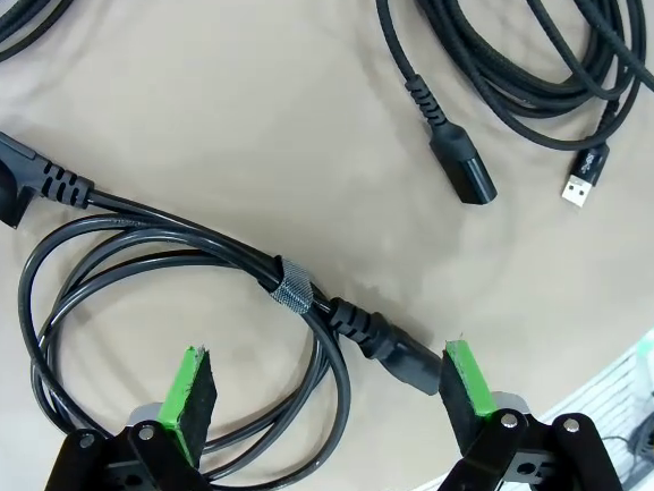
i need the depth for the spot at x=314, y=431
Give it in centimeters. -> I'd estimate 19.7cm.
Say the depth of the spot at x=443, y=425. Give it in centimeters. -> 21.0cm, roughly.
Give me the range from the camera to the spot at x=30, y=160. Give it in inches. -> Depth: 4.8in.
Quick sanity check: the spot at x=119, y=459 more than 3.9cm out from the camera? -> yes
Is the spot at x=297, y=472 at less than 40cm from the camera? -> yes
